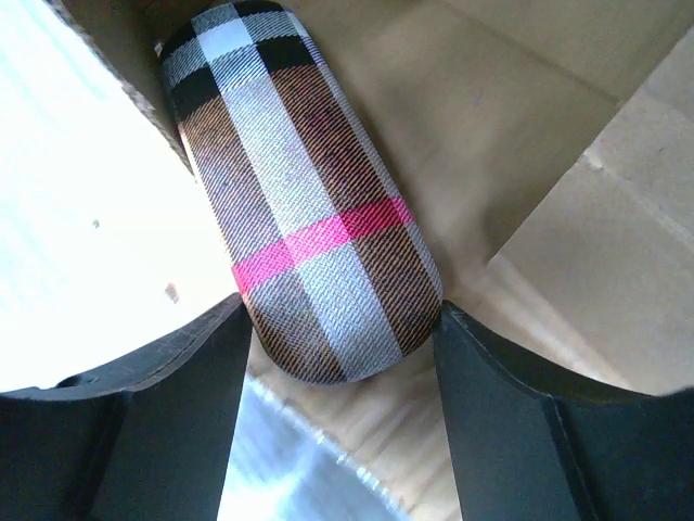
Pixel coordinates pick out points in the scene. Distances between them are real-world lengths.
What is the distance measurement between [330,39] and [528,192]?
0.389 ft

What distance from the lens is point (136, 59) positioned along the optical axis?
0.15 meters

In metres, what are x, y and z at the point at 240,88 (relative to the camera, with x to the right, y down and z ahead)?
(-0.040, -0.063, 0.155)

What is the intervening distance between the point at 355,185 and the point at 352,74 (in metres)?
0.08

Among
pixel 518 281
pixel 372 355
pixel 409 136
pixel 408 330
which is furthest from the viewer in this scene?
pixel 409 136

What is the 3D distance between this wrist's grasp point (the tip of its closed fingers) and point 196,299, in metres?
0.07

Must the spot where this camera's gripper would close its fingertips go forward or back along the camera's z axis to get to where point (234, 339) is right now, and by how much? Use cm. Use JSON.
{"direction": "back", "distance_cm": 2.4}

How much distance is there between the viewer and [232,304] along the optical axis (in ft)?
0.46

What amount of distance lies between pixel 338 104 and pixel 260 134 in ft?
0.11

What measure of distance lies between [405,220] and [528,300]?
2.36 inches

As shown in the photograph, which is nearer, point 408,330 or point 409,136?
point 408,330

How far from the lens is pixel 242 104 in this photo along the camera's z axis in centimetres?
15.3

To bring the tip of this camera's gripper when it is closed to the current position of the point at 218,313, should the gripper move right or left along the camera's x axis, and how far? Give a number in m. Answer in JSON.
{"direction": "left", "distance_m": 0.036}

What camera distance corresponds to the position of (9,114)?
216 mm

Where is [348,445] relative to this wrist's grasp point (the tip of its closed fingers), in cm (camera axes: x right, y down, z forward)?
(0.3, 5.0, 0.5)

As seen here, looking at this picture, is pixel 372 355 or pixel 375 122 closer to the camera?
pixel 372 355

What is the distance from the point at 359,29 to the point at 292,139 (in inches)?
3.64

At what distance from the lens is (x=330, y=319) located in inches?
5.32

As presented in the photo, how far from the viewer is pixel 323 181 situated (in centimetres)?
14.4

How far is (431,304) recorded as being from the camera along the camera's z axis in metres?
0.14

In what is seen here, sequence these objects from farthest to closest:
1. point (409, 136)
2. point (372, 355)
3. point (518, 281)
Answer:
point (409, 136), point (518, 281), point (372, 355)

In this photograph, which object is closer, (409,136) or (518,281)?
(518,281)

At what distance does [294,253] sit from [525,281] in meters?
0.09

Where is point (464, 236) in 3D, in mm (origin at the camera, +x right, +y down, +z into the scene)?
(47, -10, 171)

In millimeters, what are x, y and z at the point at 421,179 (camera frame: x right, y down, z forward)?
(31, -34, 179)

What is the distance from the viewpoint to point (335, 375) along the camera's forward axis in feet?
0.45

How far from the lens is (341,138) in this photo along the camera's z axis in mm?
152
